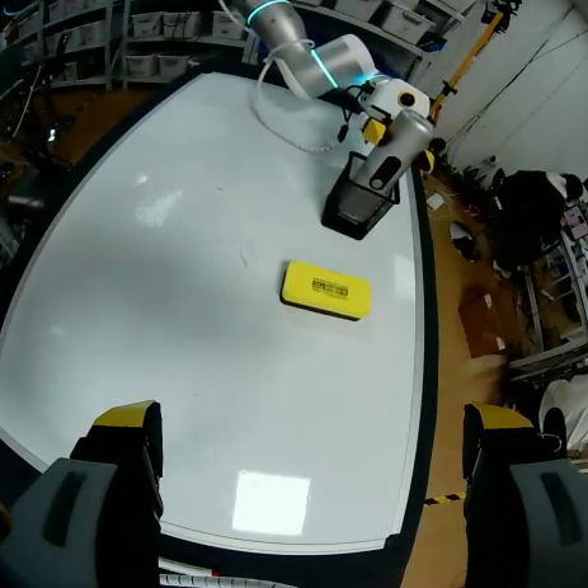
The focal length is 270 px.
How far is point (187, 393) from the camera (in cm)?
24.5
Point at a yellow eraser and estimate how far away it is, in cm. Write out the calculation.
Position in the image: (315, 288)
Opposite edges: (285, 280), (370, 301)
Apparent size = sqrt((370 - 285)^2 + (301 - 280)^2) = 88 px
Real size: about 10.9 cm
Distance from the camera = focal length * real size / apparent size = 270 * 10.9 / 88 = 33.4 cm
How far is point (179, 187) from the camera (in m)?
0.34
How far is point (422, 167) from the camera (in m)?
0.28
